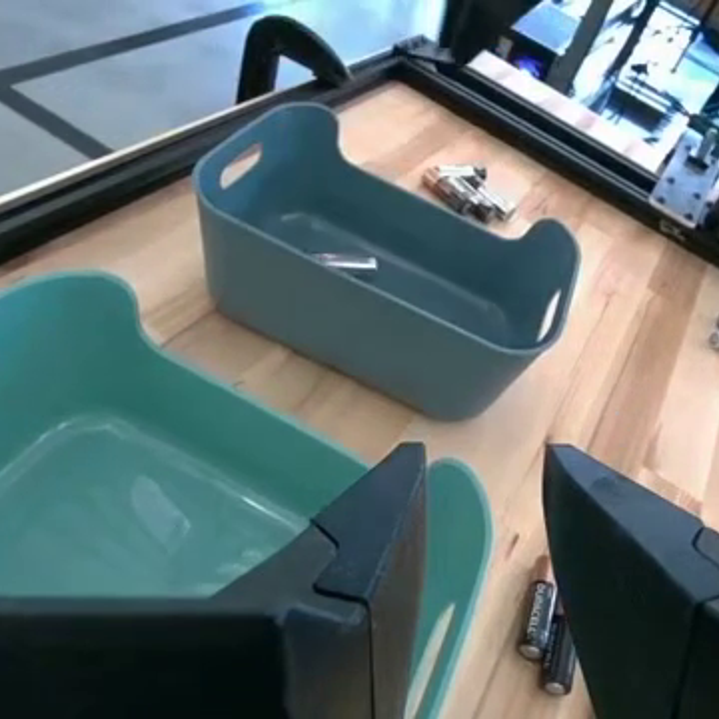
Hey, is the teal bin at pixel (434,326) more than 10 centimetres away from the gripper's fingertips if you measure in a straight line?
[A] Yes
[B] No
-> A
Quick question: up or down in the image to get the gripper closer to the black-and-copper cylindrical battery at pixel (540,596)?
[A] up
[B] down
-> B
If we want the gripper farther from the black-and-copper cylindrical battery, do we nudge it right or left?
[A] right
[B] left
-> B
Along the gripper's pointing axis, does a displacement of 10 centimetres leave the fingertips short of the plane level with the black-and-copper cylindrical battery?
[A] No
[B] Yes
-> B
